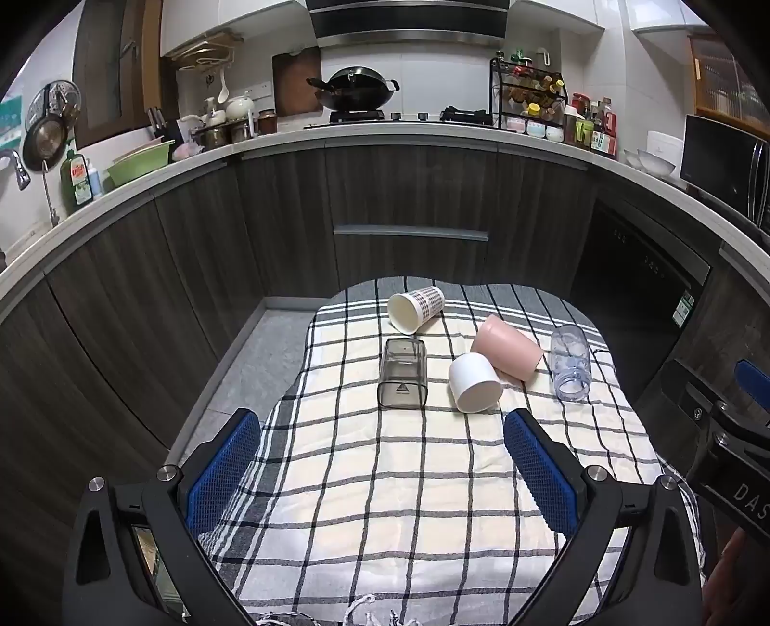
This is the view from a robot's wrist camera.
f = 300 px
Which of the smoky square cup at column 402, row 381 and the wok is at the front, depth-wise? smoky square cup
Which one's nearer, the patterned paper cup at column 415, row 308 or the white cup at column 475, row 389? white cup
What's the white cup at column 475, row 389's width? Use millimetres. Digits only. 66
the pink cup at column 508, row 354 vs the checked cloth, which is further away pink cup
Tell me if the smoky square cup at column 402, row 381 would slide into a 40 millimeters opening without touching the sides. no
